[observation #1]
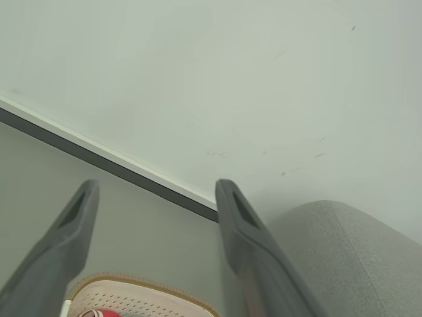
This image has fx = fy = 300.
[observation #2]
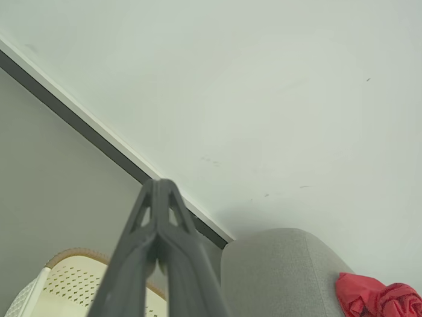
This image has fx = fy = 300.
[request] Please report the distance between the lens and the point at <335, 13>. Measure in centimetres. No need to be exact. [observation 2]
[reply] 58 cm
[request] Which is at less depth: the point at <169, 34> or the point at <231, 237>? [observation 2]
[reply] the point at <169, 34>
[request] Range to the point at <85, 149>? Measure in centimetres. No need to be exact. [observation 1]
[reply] 69 cm
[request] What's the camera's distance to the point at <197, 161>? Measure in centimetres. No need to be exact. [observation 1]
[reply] 75 cm
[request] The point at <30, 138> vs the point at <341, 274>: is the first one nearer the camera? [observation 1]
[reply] no
